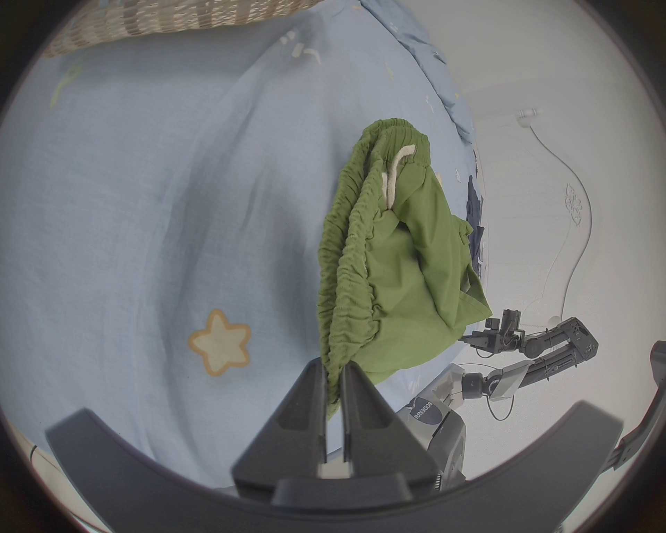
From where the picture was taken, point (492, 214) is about 30.0in away.
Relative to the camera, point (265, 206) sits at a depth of 4.0in.
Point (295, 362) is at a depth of 4.5in.
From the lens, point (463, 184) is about 20.2in away.
